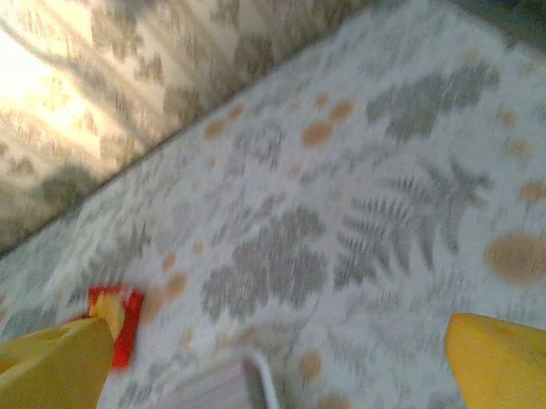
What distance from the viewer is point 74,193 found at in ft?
2.046

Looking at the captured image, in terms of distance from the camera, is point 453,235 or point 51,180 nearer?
point 453,235

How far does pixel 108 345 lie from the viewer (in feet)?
0.305

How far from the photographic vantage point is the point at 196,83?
531mm

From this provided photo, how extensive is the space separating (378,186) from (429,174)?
0.046 m

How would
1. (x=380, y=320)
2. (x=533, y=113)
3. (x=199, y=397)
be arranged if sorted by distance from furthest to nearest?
(x=533, y=113)
(x=380, y=320)
(x=199, y=397)

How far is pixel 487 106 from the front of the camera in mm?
311

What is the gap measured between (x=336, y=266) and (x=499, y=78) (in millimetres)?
240

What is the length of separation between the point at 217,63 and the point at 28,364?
0.515 m

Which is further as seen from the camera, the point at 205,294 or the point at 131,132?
the point at 131,132

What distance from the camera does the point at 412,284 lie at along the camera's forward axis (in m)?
0.264

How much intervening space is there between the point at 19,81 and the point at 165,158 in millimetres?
220

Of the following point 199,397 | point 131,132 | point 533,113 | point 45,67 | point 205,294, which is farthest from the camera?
point 131,132

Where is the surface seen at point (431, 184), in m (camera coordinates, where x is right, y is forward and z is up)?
(0.142, 0.299, 0.018)

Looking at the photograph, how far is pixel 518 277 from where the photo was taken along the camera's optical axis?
23.3 cm

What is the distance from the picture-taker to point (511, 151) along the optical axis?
27.9cm

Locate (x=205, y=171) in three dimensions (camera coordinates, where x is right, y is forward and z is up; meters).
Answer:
(-0.095, 0.469, 0.046)

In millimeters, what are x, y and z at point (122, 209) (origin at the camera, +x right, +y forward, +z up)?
(-235, 523, -7)

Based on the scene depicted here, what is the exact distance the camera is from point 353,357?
0.848 feet

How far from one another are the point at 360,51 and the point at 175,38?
260mm

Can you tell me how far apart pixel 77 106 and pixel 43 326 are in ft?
1.070

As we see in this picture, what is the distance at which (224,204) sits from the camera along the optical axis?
1.368 feet

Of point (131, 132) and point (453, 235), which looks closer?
point (453, 235)
